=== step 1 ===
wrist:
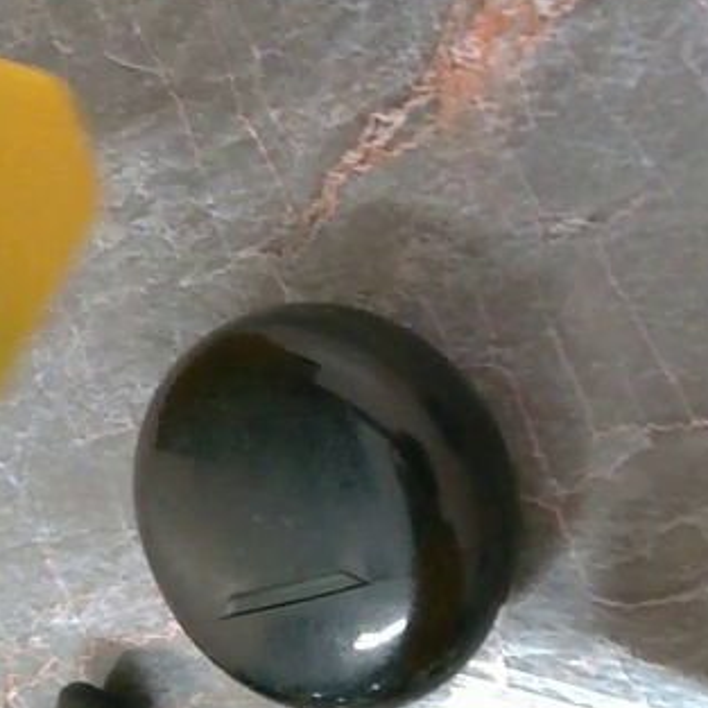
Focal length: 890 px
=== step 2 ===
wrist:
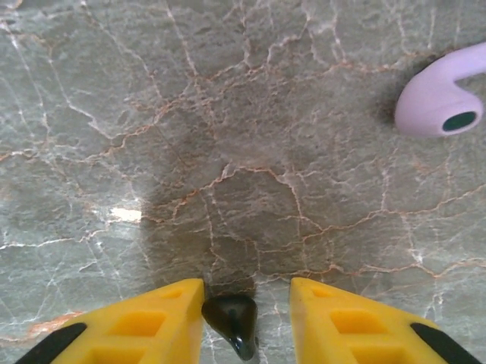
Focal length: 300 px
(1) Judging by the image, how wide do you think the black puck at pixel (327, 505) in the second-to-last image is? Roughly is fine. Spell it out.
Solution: Five centimetres
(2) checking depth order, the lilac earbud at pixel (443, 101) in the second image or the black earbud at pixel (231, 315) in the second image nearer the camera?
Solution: The lilac earbud
